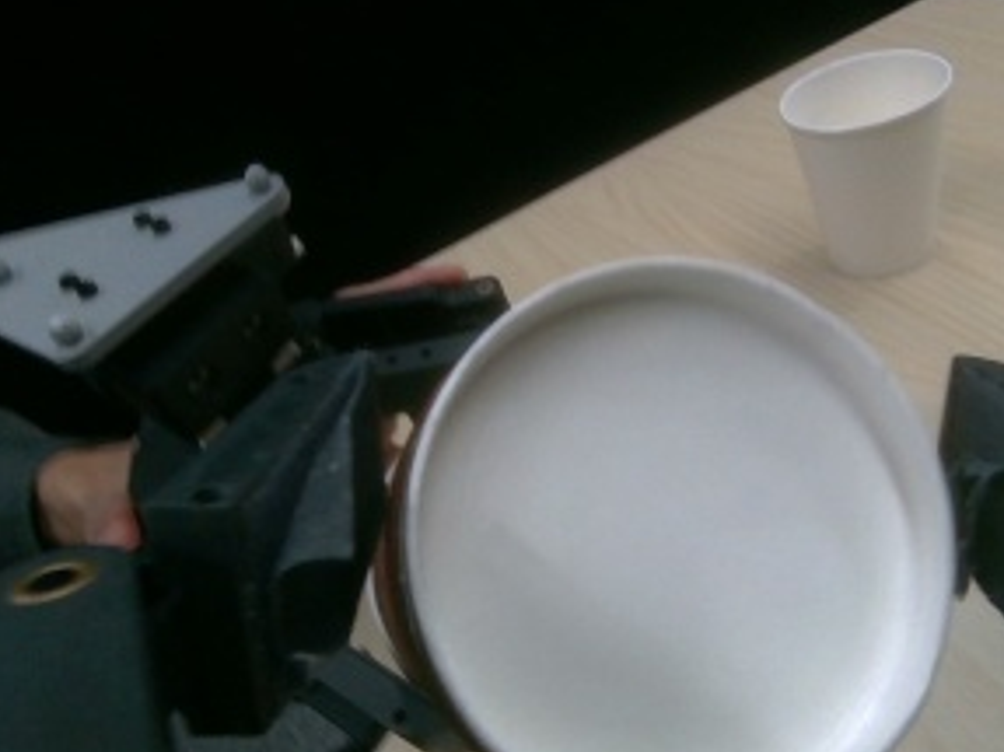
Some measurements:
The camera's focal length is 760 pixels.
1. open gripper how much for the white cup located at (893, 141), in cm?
6.0cm
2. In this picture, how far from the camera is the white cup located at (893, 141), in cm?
32.7cm
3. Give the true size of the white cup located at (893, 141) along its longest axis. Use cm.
11.0cm
